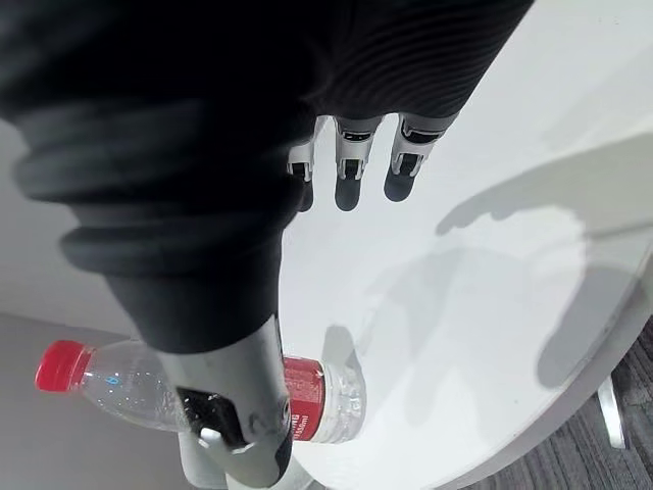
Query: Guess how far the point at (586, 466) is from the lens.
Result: 55 centimeters.
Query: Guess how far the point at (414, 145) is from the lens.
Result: 13 centimeters.
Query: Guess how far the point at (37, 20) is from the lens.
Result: 3 centimeters.
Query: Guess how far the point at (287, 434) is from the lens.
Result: 9 centimeters.
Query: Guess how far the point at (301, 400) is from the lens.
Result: 24 centimeters.
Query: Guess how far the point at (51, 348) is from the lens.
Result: 21 centimeters.
